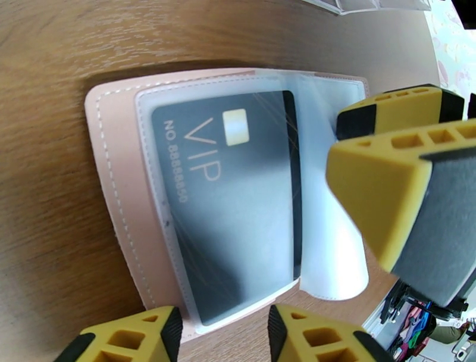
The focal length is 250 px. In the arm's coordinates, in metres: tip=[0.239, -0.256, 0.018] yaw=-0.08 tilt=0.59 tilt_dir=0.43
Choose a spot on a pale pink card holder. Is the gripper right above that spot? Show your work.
Pale pink card holder: at (119, 197)
Spot straight below the gripper: (222, 300)
Gap right in the image ≈ -0.036 m
Gap up in the image ≈ 0.048 m
Image right, in the arm's axes = (cos(yaw), sin(yaw)) = (cos(-0.08), sin(-0.08)) = (0.997, -0.080)
Image up, in the arm's axes = (-sin(yaw), cos(yaw)) = (0.080, 0.997)
Move = gap right × image right + gap up × image up = -0.036 × (0.997, -0.080) + 0.048 × (0.080, 0.997) = (-0.032, 0.051) m
New position = tip + move = (0.239, -0.256) + (-0.032, 0.051) = (0.207, -0.205) m
Distance to move = √((-0.032)² + 0.051²) = 0.060 m
Lined up (within 0.02 m)? 0.060 ≥ 0.02, so no
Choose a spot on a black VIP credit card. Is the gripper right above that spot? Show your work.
Black VIP credit card: at (238, 209)
Spot straight below the gripper: (222, 300)
Gap right in the image ≈ 0.006 m
Gap up in the image ≈ 0.039 m
Image right, in the arm's axes = (cos(yaw), sin(yaw)) = (cos(-0.08), sin(-0.08)) = (0.997, -0.080)
Image up, in the arm's axes = (-sin(yaw), cos(yaw)) = (0.080, 0.997)
Move = gap right × image right + gap up × image up = 0.006 × (0.997, -0.080) + 0.039 × (0.080, 0.997) = (0.009, 0.038) m
New position = tip + move = (0.239, -0.256) + (0.009, 0.038) = (0.248, -0.218) m
Distance to move = √(0.009² + 0.038²) = 0.039 m
Lined up (within 0.02 m)? 0.039 ≥ 0.02, so no
